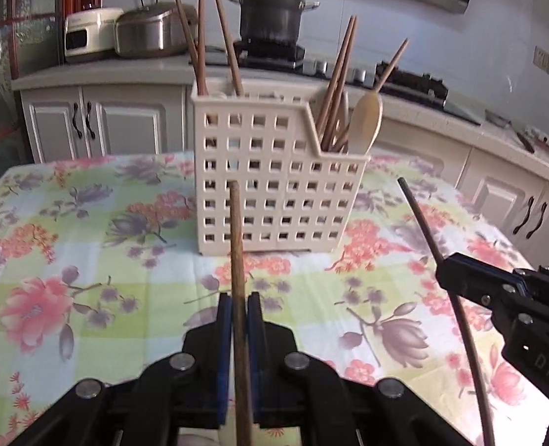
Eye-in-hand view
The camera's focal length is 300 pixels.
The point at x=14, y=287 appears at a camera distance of 20 cm.
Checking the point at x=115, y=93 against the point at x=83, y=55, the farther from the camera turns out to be the point at x=83, y=55.
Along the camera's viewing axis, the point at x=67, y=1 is 92 cm out.
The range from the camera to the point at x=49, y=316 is 19 cm.
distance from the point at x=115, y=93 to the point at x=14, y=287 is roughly 73 cm
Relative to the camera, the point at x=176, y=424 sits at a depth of 6 cm.
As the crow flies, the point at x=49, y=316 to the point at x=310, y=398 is 23 cm.
